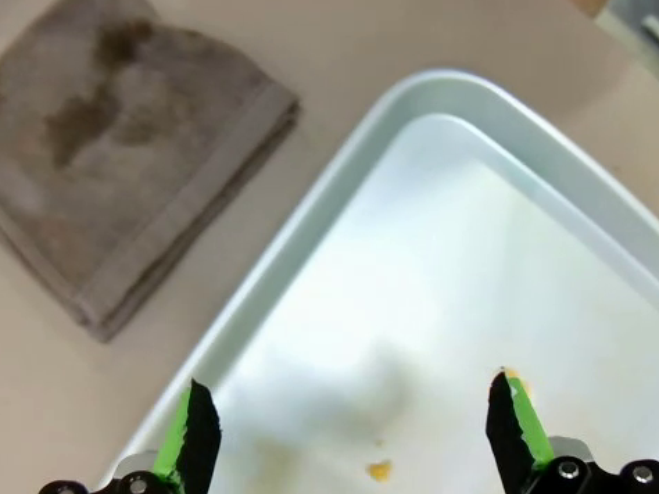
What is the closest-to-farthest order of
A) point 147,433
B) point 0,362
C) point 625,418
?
point 147,433, point 0,362, point 625,418

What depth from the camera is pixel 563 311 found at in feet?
0.86

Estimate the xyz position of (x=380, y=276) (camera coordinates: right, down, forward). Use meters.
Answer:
(0.026, 0.015, 0.255)

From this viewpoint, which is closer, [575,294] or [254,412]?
[254,412]

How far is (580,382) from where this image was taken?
0.26 meters

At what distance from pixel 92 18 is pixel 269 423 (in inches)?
9.61

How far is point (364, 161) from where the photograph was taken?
0.824 feet

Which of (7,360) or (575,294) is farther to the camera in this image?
(575,294)

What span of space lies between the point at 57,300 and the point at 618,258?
0.32 metres

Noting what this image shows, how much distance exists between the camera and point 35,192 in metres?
0.23

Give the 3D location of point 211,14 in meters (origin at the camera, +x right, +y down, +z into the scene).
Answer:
(-0.070, -0.137, 0.273)

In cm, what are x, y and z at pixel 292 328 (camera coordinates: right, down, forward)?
(-1.8, 3.9, 24.5)

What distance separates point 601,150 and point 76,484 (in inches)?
12.52

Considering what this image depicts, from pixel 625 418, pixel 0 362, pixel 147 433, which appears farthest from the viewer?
pixel 625 418

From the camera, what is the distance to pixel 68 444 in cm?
22.6

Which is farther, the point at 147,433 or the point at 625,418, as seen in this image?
the point at 625,418

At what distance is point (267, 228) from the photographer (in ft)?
0.84

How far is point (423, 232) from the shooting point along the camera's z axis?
26.1cm

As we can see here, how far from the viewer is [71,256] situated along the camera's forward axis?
0.754 ft

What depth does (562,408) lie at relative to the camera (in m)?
0.25

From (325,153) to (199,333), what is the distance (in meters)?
0.11

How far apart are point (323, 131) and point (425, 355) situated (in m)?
0.13

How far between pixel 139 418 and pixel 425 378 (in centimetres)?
14.6
